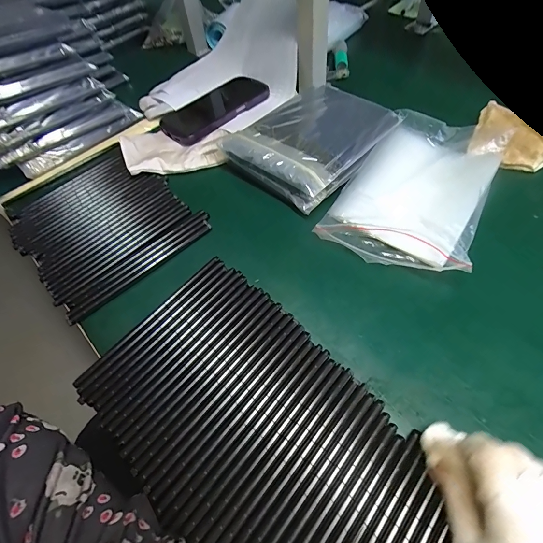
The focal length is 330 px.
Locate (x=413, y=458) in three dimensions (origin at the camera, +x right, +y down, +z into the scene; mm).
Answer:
(102, 134, 238)

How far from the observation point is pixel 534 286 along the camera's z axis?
1.019 feet

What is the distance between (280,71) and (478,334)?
47.3 centimetres

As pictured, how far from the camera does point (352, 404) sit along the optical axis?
26.2cm

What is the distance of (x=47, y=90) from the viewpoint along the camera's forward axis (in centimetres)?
44.6

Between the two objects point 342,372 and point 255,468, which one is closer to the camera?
point 255,468

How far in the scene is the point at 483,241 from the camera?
33.4 centimetres

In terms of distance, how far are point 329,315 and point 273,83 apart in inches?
16.16

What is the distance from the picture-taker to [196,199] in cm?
45.9

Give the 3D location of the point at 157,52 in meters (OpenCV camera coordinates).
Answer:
(-0.251, -0.482, 0.731)

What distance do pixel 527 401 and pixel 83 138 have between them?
0.616 meters

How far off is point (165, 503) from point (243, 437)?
6.8 cm

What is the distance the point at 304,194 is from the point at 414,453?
25.9 cm

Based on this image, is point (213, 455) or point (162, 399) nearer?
point (213, 455)

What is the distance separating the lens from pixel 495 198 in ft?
1.214

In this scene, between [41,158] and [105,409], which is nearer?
[105,409]

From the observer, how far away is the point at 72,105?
0.467 meters

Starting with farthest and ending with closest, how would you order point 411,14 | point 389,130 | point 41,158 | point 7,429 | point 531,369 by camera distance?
point 411,14 → point 41,158 → point 389,130 → point 531,369 → point 7,429

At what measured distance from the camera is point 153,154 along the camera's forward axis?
0.463 meters

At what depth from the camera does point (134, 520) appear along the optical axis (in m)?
0.198

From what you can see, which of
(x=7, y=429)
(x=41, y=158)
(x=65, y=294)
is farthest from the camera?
(x=41, y=158)

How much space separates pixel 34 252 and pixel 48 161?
0.172 m

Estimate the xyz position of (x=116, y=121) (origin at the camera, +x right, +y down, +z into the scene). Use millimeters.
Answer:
(-241, -232, 515)
